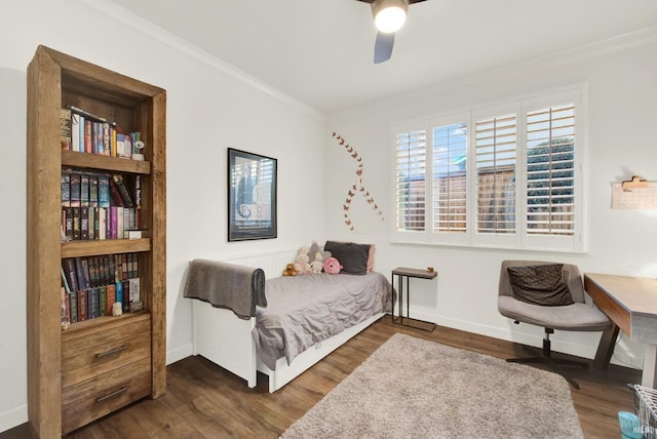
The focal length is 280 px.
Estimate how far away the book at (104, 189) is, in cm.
186.0
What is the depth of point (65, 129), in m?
1.637
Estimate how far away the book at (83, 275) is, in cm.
177.5
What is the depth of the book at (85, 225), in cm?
175.7
